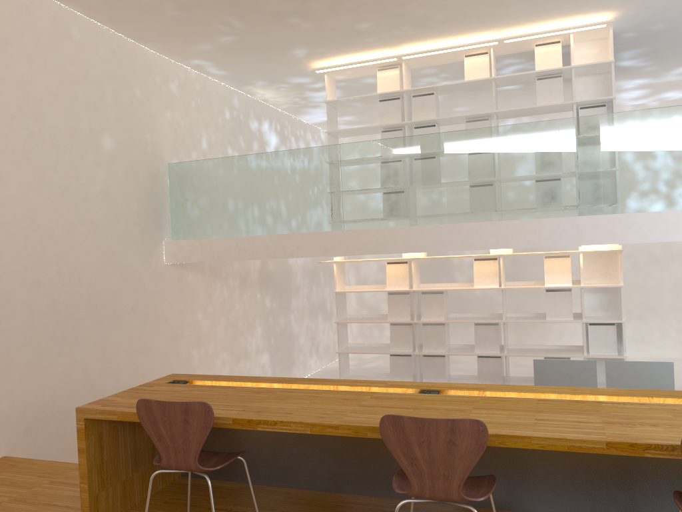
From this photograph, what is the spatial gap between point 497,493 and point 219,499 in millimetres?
1446

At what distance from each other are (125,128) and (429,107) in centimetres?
299

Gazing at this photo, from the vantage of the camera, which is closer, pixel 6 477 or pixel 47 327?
pixel 6 477

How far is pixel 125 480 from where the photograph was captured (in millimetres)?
3057

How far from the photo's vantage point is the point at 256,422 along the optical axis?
2.49m

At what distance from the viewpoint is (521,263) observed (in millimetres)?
9744

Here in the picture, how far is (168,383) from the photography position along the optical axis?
3303 millimetres

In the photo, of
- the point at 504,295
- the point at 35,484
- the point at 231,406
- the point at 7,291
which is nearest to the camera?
the point at 231,406

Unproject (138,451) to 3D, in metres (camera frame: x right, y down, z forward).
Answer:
(-1.08, 1.04, 3.16)

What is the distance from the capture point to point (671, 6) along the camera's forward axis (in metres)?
5.22

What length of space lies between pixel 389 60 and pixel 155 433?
4.69 metres

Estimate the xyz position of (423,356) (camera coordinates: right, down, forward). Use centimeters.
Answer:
(87, 106, 622)

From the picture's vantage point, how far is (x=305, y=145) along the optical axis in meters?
9.15

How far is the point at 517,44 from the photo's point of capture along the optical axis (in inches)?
228

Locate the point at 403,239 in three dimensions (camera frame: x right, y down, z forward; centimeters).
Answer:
(52, -14, 494)

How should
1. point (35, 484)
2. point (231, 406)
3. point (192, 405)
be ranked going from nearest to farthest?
1. point (192, 405)
2. point (231, 406)
3. point (35, 484)

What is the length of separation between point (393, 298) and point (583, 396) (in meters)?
3.73

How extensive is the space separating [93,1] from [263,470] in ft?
12.5

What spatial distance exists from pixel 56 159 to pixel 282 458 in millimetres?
2944

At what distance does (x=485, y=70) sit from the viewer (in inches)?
232

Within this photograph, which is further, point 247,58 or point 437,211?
point 247,58

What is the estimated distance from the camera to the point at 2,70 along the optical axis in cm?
415

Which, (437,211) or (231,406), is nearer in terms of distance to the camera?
(231,406)
